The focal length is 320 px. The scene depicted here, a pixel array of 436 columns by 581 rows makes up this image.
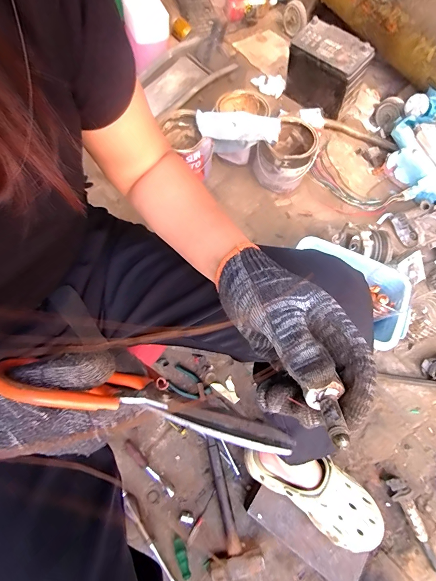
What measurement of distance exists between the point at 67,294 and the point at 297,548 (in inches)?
23.57

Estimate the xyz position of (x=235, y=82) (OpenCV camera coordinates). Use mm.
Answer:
(55, -662, 1005)

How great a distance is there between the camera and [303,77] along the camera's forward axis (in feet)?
3.422

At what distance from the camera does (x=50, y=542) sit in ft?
0.940

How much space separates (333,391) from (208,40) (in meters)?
1.167

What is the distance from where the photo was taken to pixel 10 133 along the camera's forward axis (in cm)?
15.9

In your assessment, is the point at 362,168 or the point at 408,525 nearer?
the point at 408,525

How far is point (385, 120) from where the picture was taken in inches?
42.95

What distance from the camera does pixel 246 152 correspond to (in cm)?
93.0

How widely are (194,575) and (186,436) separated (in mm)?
237

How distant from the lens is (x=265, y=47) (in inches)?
49.47

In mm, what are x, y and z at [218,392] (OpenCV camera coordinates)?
(1, 236, 732)

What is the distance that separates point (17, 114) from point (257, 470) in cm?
65.0

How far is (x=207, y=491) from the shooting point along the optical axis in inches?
25.89

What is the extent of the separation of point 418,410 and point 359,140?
2.762 feet

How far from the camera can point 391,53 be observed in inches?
39.95

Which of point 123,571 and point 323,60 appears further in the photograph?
point 323,60

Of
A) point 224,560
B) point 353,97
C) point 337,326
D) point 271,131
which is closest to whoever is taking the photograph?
point 337,326

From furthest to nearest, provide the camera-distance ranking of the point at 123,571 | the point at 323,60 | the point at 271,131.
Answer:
the point at 323,60, the point at 271,131, the point at 123,571

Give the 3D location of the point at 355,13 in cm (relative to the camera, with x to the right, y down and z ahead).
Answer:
(45.2, -90.8, 103.6)

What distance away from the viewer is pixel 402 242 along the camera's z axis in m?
0.908

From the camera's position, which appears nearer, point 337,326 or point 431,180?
point 337,326

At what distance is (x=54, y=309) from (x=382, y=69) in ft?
4.722
